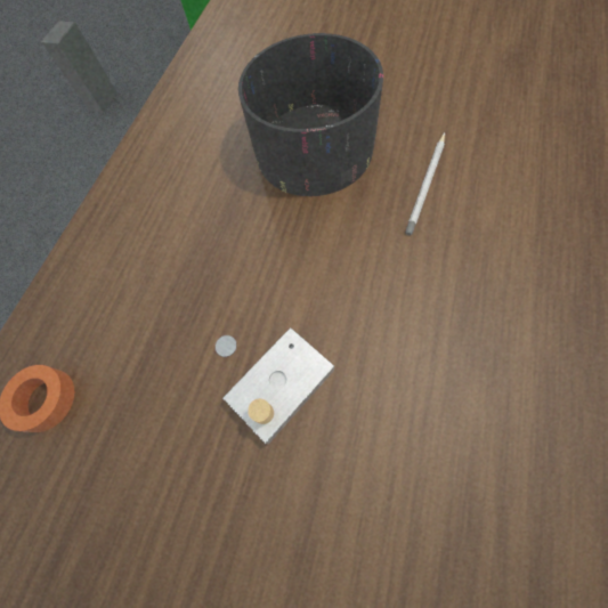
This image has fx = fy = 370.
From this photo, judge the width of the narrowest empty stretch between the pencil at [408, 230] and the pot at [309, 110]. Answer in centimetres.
6.0

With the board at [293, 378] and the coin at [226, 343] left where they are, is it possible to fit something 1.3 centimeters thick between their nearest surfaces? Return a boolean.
true

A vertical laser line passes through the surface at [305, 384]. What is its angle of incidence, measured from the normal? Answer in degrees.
1

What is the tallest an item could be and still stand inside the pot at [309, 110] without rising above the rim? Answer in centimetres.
8.0

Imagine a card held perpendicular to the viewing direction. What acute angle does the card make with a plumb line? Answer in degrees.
67

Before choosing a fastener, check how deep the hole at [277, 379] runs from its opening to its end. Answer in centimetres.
0.5

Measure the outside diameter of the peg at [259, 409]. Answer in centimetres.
1.7

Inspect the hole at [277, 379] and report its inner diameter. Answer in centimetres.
1.5

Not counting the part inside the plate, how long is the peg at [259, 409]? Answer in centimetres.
2.0

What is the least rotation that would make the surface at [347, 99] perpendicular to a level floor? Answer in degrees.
1

